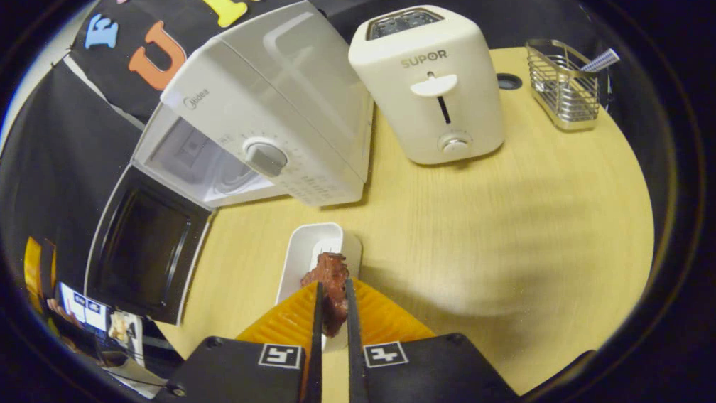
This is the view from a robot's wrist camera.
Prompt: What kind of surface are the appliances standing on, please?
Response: They are standing on a light wood-coloured table with a rounded edge.

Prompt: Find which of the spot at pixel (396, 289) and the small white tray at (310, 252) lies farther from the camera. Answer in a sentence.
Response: The small white tray at (310, 252) is the more distant one.

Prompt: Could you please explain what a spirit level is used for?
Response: A spirit level is used to check whether a surface is perfectly horizontal or vertical.

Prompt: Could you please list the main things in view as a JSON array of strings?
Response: ["microwave", "toaster", "metal wire basket", "white dish", "reddish-brown item", "gripper", "table", "colourful letters"]

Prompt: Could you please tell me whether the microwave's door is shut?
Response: No, the microwave's door is open.

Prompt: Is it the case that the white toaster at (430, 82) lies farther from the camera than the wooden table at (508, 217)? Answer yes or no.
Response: No

